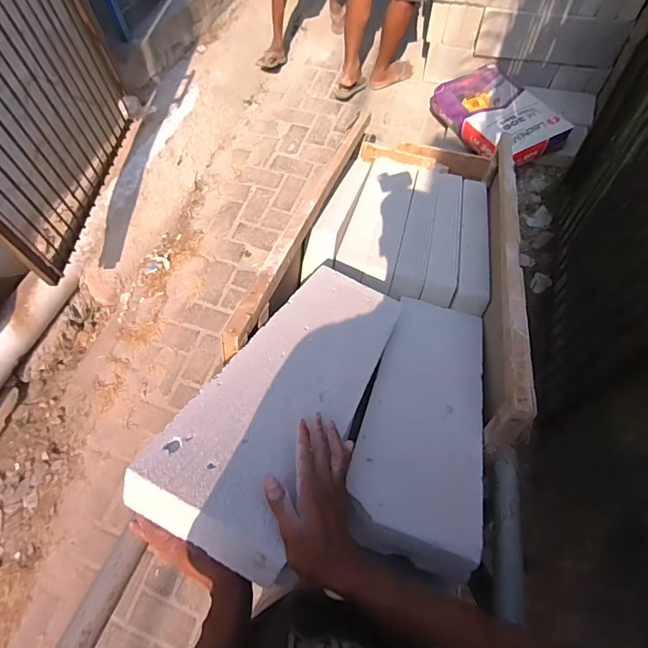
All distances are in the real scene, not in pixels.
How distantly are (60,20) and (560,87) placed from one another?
2.006 metres

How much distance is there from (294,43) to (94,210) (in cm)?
146.5

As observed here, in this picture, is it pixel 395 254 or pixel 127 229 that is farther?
pixel 127 229

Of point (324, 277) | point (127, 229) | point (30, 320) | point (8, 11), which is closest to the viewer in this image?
point (324, 277)

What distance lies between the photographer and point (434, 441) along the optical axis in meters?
0.698

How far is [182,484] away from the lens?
0.467 meters

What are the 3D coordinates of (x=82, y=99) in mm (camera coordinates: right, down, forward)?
(-870, -809, 1511)

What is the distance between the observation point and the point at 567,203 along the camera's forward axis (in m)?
1.395

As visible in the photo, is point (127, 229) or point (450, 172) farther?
point (127, 229)

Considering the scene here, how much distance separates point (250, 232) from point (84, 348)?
81.6cm

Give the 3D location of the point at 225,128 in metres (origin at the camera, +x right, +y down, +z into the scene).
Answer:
(-0.483, -0.957, 2.056)

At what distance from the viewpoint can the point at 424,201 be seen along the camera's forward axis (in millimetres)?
1264

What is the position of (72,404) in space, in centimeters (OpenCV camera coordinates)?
(-92.8, 29.5, 158.3)

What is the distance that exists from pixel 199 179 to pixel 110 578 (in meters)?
1.757

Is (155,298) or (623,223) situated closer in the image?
(623,223)

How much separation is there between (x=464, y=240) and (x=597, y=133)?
1.822 ft

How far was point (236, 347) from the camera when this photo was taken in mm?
666

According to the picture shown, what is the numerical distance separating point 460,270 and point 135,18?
75.49 inches

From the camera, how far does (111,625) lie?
1274 mm

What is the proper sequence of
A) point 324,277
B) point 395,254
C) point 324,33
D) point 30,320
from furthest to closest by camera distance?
1. point 324,33
2. point 30,320
3. point 395,254
4. point 324,277

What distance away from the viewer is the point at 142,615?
1.316 metres

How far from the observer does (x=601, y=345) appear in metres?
0.967

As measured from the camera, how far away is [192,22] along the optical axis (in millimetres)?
2124
